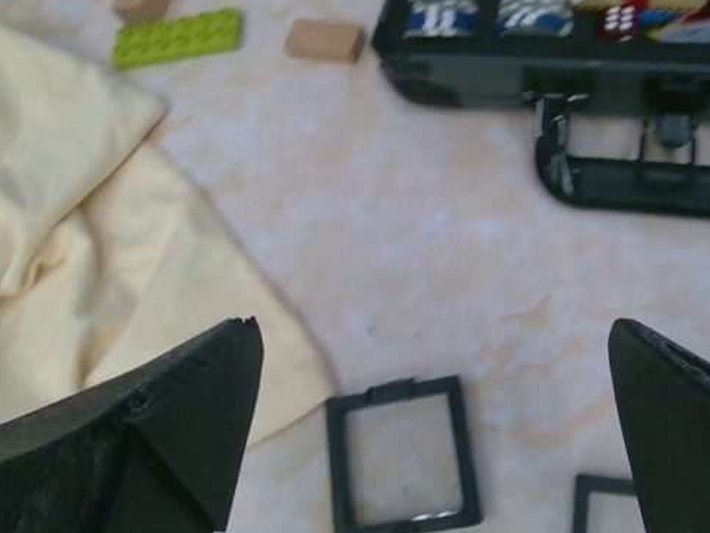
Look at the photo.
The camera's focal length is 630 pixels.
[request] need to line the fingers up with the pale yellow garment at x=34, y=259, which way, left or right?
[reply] left
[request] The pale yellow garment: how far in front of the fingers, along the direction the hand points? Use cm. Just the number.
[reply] 16.3
